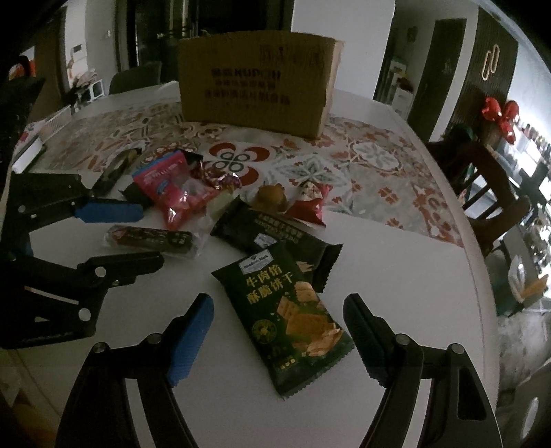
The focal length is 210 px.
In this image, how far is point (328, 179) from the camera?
219 mm

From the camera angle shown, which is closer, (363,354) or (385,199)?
(363,354)

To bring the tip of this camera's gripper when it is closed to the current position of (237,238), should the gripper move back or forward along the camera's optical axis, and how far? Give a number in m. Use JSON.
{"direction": "forward", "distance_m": 0.021}

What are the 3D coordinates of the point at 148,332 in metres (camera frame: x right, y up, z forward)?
(-0.085, -0.062, 0.110)

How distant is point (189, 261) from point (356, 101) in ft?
1.93

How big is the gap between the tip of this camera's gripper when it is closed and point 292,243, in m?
0.04

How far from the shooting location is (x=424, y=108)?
202.5 centimetres

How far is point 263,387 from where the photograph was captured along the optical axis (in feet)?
0.33

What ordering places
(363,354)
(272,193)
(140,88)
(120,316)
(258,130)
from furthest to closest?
(140,88)
(258,130)
(272,193)
(120,316)
(363,354)

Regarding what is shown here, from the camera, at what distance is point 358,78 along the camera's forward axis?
1009mm

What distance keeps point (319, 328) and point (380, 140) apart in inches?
13.32

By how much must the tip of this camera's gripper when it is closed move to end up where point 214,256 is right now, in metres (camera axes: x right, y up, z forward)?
(-0.047, 0.023, 0.020)

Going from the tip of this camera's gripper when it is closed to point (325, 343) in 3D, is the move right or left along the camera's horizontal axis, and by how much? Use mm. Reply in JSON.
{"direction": "right", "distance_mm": 25}

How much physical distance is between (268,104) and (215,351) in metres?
0.28

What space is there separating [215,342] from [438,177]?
0.38 metres

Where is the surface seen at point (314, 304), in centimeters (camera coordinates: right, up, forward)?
(2.1, -3.8, 11.6)

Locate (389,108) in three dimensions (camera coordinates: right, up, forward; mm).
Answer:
(345, 403, 505)

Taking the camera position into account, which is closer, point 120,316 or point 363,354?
point 363,354

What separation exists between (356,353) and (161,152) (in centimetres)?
30.5

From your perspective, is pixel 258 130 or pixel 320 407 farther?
pixel 258 130

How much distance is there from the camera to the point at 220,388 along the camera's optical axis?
0.318 ft

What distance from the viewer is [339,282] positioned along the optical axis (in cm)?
14.7

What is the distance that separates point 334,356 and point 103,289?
0.13 m

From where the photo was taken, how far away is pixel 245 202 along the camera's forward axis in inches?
6.72

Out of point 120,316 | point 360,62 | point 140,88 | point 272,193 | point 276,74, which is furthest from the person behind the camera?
point 360,62

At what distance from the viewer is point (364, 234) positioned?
0.18 meters

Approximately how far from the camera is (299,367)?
10.1cm
